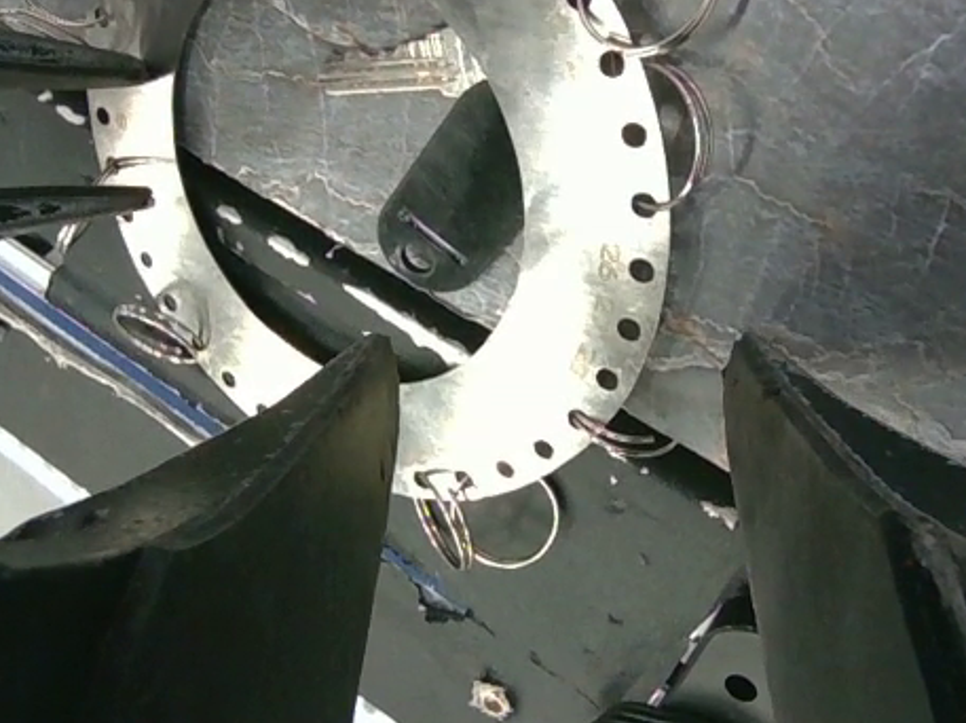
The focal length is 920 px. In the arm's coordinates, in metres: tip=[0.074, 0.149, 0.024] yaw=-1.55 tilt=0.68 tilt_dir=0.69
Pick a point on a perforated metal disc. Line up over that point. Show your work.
Perforated metal disc: pixel (578, 161)
Going straight down, the gripper lands at: (604, 310)
Gap right in the picture ~ -0.004 m
Gap up in the picture ~ 0.027 m
Picture right, in the arm's axes = (cos(yaw), sin(yaw)) = (cos(-1.55), sin(-1.55)) = (0.021, -1.000)
Picture up, in the arm's axes = (-sin(yaw), cos(yaw)) = (1.000, 0.021)
Move = gap right * picture right + gap up * picture up = -0.004 * (0.021, -1.000) + 0.027 * (1.000, 0.021) = (0.027, 0.005) m
Goal = tip + move = (0.074, 0.149) + (0.027, 0.005) = (0.101, 0.154) m
Length of the move = sqrt(0.027**2 + 0.005**2) = 0.027 m
Lined up before moving (within 0.02 m)? 0.027 >= 0.02, so no
